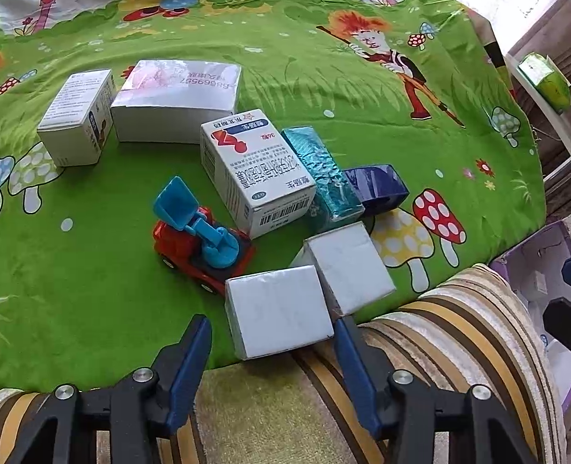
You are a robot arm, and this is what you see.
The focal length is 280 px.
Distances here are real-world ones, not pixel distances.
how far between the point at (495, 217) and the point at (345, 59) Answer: Close to 25.9 cm.
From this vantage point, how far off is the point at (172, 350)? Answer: Around 8.6 cm.
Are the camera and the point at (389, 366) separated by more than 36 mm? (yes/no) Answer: yes
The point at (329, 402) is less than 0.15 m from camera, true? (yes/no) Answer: yes
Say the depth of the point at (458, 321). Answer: Depth: 13.5 cm.
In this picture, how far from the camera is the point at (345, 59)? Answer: Somewhere near 31.0 cm.
